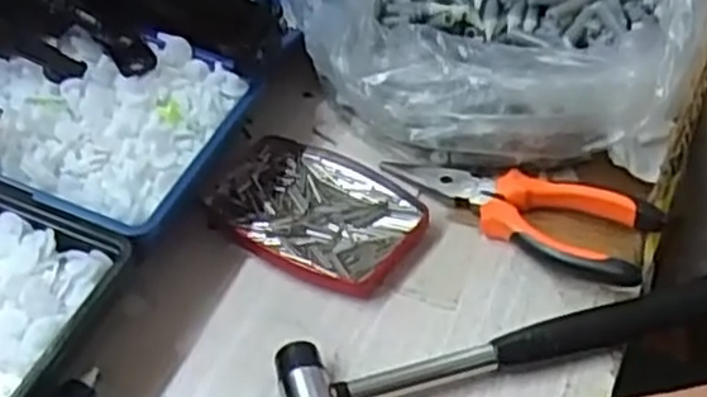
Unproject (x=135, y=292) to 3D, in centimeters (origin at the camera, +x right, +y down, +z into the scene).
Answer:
(-11.9, 5.1, 46.3)

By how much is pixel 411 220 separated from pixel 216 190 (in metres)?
0.117

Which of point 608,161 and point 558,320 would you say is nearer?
point 558,320

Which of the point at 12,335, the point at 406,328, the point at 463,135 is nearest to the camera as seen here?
the point at 12,335

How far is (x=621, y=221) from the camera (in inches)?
18.30

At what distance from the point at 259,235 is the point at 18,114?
0.488 feet

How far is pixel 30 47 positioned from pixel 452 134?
24.1 centimetres

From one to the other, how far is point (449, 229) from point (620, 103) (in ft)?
0.371

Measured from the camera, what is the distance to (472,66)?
18.89 inches

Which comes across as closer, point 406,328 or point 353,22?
point 406,328

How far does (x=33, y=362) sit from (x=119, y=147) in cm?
13.9

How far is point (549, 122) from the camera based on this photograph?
469 millimetres

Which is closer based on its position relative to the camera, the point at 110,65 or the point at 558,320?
the point at 558,320

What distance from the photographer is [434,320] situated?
442 mm

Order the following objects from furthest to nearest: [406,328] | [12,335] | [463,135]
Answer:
1. [463,135]
2. [406,328]
3. [12,335]

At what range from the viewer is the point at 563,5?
552mm

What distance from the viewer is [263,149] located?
528mm

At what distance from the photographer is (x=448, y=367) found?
408 millimetres

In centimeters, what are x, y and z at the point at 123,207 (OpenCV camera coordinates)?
(-12.0, 0.5, 44.3)

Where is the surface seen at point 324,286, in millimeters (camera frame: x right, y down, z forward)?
(-15, 47, 454)

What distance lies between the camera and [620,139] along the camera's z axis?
18.18 inches

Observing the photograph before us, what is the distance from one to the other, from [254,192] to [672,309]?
0.772 ft

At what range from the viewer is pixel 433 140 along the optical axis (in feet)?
1.599
